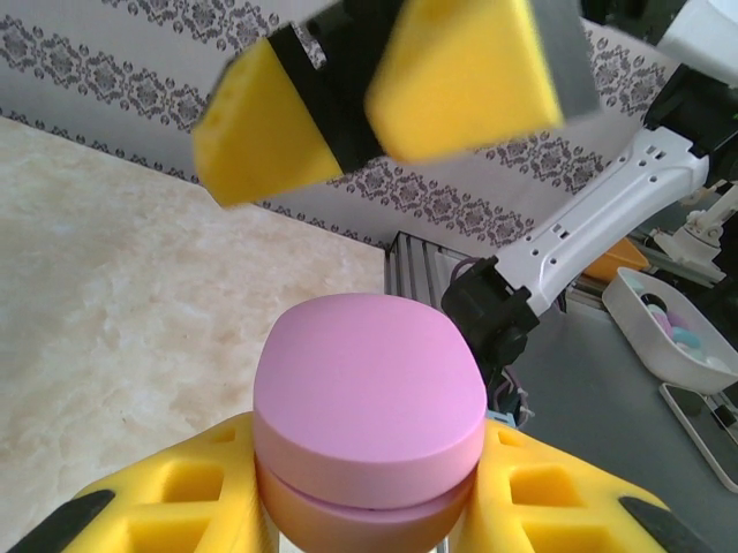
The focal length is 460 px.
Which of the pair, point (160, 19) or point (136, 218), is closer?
point (136, 218)

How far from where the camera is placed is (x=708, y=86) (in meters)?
0.386

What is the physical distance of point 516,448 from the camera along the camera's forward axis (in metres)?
0.075

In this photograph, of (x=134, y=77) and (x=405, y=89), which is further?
(x=134, y=77)

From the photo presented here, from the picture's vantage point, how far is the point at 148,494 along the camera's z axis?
63 millimetres

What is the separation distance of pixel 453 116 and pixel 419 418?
6.1cm

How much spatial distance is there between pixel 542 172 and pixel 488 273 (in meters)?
0.343

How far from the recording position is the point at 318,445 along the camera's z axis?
0.206 ft

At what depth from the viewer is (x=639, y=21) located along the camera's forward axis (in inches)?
9.00

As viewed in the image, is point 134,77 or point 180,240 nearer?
point 180,240

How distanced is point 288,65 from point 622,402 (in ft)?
2.132

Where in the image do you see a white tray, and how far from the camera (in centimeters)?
(646, 346), 71.8 centimeters

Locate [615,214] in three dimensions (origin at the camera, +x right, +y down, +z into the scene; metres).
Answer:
(0.224, -0.058, 0.398)

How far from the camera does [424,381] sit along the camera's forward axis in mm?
74

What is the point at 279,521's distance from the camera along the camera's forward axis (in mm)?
72

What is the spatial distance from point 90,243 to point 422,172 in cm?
46.5

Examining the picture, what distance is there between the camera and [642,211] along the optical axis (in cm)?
39.6

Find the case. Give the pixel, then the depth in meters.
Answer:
(367, 392), 0.071 meters

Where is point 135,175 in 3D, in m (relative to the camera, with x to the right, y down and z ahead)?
(-0.307, -0.142, 0.612)
